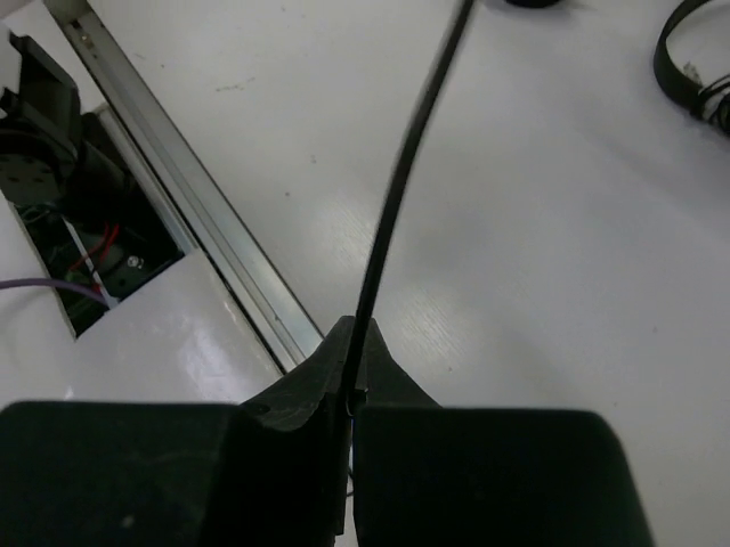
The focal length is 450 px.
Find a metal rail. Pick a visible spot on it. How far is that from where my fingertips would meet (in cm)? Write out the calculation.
Where the fingertips would meet: pixel (357, 327), depth ≈ 14.9 cm
Metal rail: pixel (195, 204), depth ≈ 40.5 cm
Forward = object depth − fingertip depth = 40.5 − 14.9 = 25.6 cm
Right of the fingertips ≈ -15.7 cm
Down from the fingertips ≈ -7.9 cm
Total distance = √(forward² + right² + down²) = √(25.6² + (-15.7)² + (-7.9)²) = 31.1 cm
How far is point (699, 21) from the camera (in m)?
0.398
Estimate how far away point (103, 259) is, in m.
0.388
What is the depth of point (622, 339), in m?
0.321
